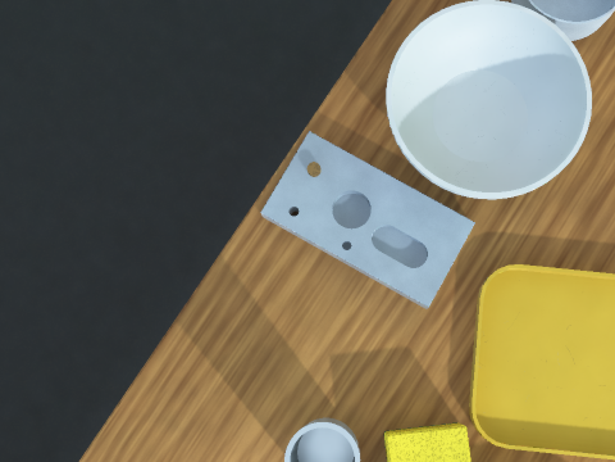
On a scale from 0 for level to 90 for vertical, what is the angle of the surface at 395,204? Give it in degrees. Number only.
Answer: 0
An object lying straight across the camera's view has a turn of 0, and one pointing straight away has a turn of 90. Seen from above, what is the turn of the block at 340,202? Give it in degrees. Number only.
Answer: 30
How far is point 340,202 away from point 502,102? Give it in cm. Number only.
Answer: 17
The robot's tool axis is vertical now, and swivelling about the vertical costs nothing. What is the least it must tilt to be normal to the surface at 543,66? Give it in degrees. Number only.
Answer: 45
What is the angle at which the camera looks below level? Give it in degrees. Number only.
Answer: 80
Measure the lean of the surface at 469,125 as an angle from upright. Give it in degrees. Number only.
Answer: 90
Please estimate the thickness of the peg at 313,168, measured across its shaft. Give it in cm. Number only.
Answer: 1
